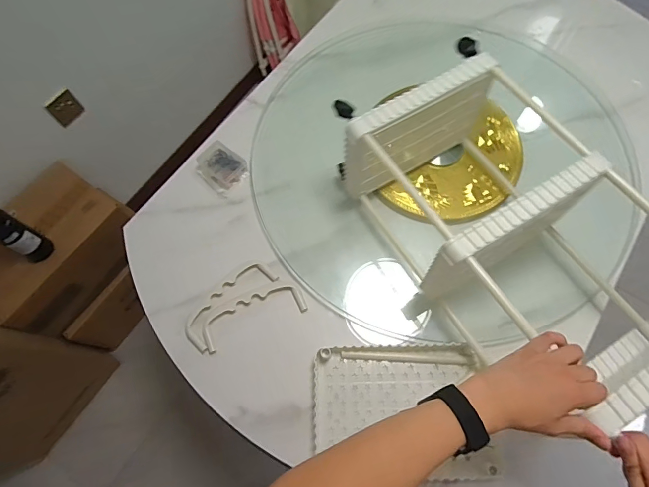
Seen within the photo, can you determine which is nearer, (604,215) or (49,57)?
(604,215)

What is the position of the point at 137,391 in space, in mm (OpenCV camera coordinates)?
(-681, 539, 1425)

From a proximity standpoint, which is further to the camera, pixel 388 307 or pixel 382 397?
pixel 388 307

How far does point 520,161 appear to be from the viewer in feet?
2.617

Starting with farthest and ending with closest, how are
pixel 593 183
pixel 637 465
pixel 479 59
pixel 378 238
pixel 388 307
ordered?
pixel 388 307 > pixel 378 238 > pixel 479 59 > pixel 593 183 > pixel 637 465

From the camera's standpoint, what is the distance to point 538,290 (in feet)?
2.336

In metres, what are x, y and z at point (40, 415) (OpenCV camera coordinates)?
(-0.879, 0.533, 1.211)

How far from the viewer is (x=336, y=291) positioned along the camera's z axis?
728mm

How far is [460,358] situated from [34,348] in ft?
3.855

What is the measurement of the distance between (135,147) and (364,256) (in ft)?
4.572

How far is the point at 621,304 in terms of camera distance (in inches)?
25.12

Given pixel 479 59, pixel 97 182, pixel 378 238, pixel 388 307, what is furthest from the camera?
pixel 97 182

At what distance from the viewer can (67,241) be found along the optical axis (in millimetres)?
1160

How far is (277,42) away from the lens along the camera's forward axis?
1669 millimetres

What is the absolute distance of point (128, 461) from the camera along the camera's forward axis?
1351 mm

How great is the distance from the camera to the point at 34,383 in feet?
3.815

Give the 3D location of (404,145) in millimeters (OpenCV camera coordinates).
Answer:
(140, -171, 683)

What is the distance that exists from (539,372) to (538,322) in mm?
316

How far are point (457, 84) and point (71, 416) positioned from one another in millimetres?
1529

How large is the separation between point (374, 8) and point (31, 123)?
1.281m

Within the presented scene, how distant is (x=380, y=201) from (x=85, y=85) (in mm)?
1406

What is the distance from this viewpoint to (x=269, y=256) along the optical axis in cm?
74.6
